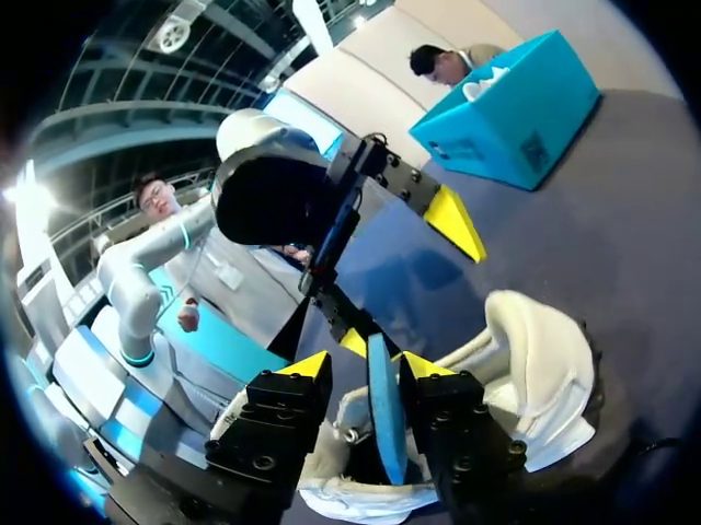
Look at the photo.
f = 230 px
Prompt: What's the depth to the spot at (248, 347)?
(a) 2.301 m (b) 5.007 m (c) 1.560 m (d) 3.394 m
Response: (a)

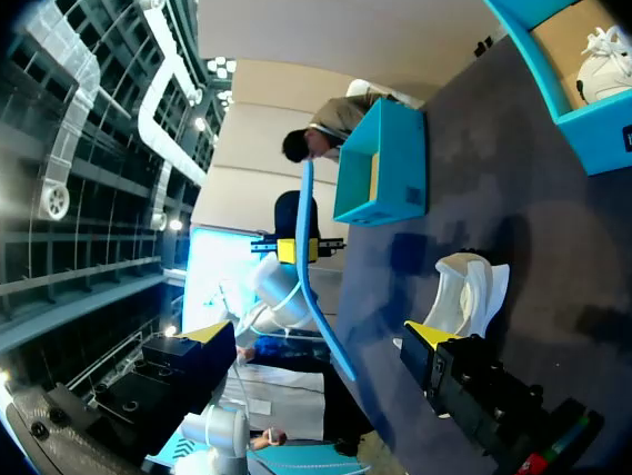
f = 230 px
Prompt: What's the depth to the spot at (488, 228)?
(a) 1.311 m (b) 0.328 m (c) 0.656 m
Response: (b)

